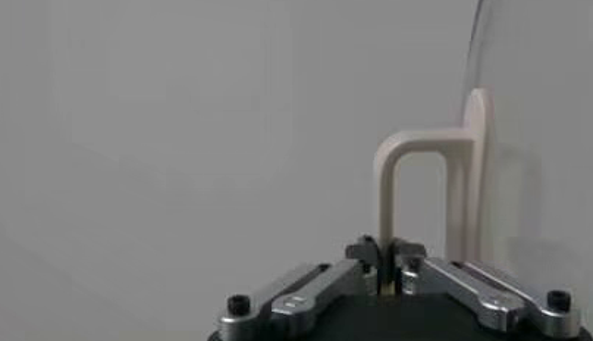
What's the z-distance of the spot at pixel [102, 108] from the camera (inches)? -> Around 23.3 inches
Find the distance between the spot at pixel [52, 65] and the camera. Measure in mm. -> Around 596 millimeters
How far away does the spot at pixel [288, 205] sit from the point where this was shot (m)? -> Around 0.559 meters
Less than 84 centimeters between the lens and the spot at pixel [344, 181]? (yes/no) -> Yes
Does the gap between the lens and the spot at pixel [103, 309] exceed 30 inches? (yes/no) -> No
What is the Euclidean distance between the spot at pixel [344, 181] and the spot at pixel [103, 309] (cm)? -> Around 33.2 centimeters
